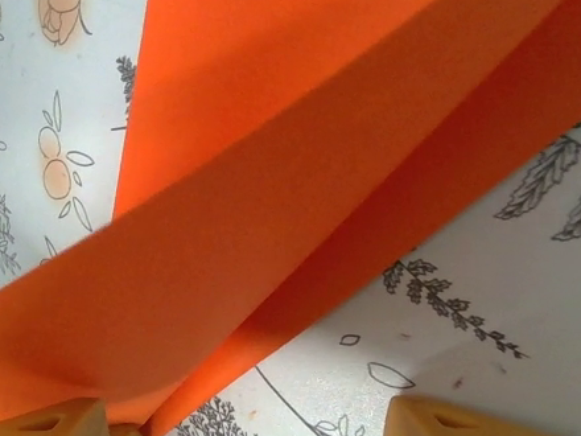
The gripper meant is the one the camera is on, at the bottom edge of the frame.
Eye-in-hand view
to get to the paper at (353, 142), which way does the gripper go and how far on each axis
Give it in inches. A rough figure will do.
right: 1, up: 2, back: 0
